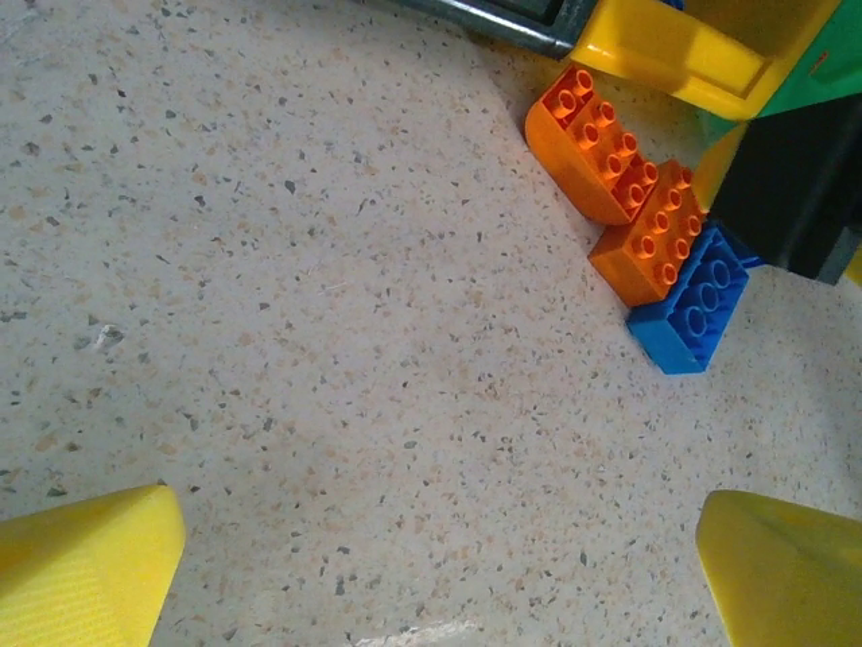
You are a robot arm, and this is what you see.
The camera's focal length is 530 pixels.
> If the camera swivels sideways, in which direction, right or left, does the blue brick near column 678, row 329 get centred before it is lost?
right
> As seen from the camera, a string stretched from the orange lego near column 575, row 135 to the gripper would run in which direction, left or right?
left
